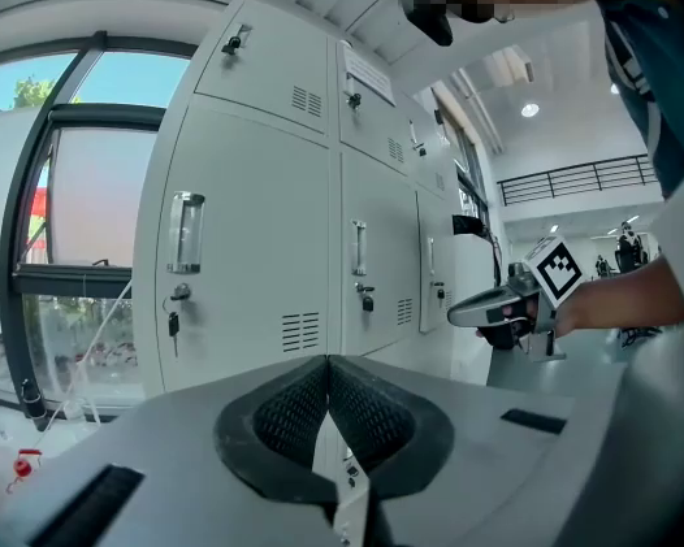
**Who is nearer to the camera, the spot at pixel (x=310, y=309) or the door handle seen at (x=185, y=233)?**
the door handle seen at (x=185, y=233)

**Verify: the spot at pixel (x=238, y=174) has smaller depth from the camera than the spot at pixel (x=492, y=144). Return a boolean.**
true

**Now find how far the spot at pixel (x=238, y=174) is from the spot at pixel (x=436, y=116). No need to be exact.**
3.0 meters

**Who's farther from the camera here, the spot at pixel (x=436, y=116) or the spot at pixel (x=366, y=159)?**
the spot at pixel (x=436, y=116)

